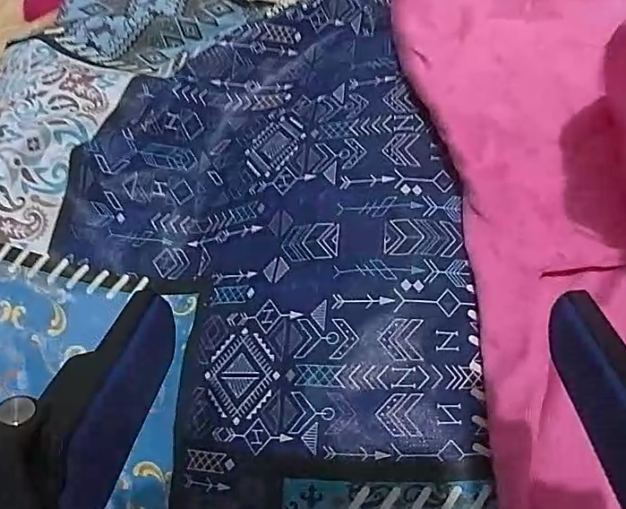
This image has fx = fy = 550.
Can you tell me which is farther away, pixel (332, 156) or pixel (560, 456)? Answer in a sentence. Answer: Pixel (332, 156) is more distant.
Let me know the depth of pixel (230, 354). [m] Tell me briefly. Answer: Somewhere near 0.211 m.
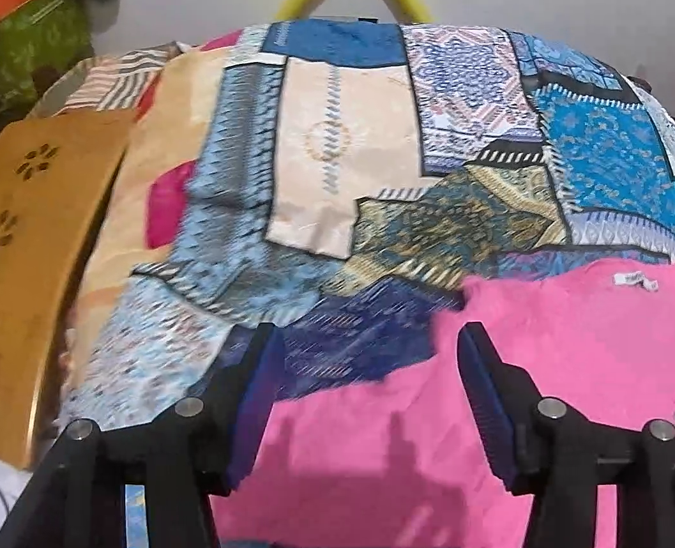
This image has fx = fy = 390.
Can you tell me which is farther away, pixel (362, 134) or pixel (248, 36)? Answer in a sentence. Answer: Pixel (248, 36) is more distant.
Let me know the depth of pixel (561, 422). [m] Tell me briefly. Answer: Somewhere near 0.068 m.
